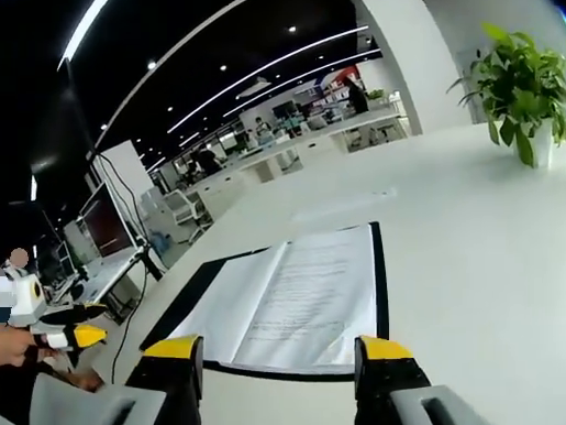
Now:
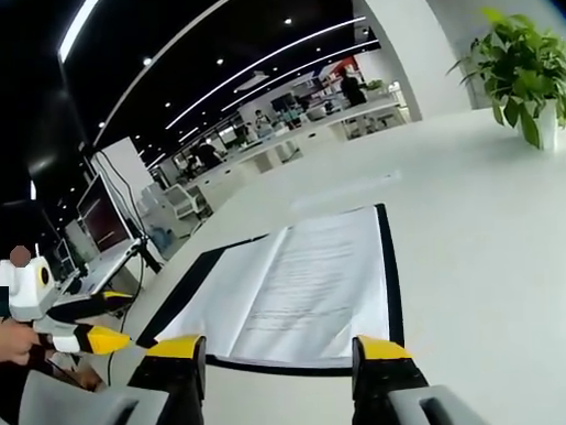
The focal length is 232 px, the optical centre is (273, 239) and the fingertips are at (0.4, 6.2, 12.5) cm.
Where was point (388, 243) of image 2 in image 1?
[380, 261]
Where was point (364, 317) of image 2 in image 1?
[355, 330]
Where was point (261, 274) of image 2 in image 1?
[261, 288]
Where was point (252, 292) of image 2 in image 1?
[252, 304]
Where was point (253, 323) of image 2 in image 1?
[253, 333]
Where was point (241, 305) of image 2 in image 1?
[242, 316]
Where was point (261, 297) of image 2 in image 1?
[261, 310]
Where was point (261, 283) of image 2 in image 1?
[261, 296]
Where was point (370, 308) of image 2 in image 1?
[361, 323]
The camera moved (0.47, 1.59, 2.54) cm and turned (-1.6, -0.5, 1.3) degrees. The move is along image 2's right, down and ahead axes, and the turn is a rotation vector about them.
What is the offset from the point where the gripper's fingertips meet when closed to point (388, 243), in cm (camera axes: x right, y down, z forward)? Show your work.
Match in image 1: (380, 261)
Lens distortion: too large to triangulate
Depth by eye ≈ 30.5 cm
Right of the camera ≈ 16.6 cm
Down from the camera ≈ 0.7 cm
Offset = (right, down, depth) - fingertips = (16.6, 0.7, 30.5) - (0.4, 6.2, 12.5) = (16.2, -5.5, 18.0) cm
Would the fingertips close on that exact spot? no
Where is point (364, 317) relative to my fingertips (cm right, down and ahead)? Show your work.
Match in image 1: (355, 330)
Lens distortion: too large to triangulate
Depth by eye ≈ 21.5 cm
Right of the camera ≈ 9.3 cm
Down from the camera ≈ 8.0 cm
Offset = (right, down, depth) - fingertips = (9.3, 8.0, 21.5) - (0.4, 6.2, 12.5) = (8.9, 1.8, 9.0) cm
Would the fingertips close on that exact spot? no
